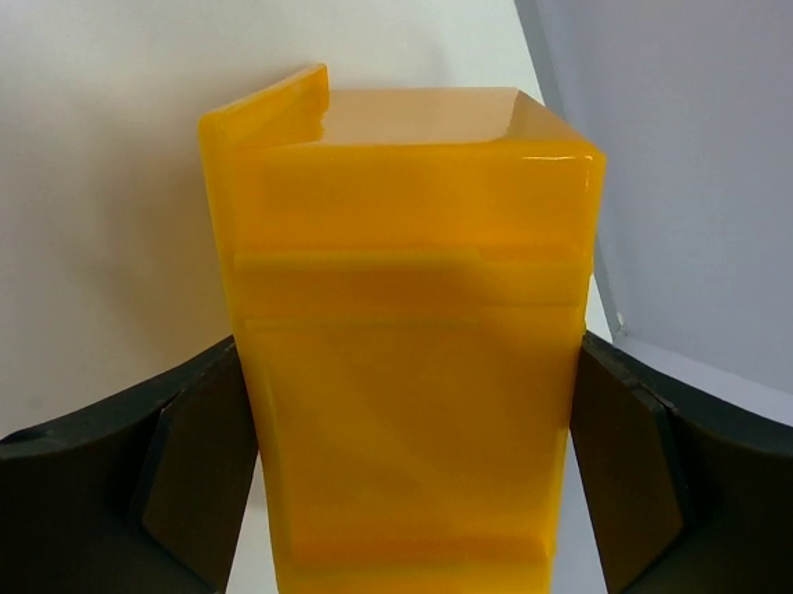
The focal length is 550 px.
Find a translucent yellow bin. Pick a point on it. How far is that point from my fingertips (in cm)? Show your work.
Where the fingertips would meet: at (413, 337), depth ≈ 14.9 cm
Translucent yellow bin: at (404, 232), depth ≈ 11.0 cm
Forward = object depth − fingertip depth = 11.0 − 14.9 = -3.9 cm
Right of the fingertips ≈ -0.2 cm
Down from the fingertips ≈ -2.7 cm
Distance = √(forward² + right² + down²) = √((-3.9)² + (-0.2)² + (-2.7)²) = 4.7 cm
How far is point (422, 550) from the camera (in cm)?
13.5
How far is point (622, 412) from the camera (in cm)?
9.7
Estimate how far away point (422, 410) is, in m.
0.122
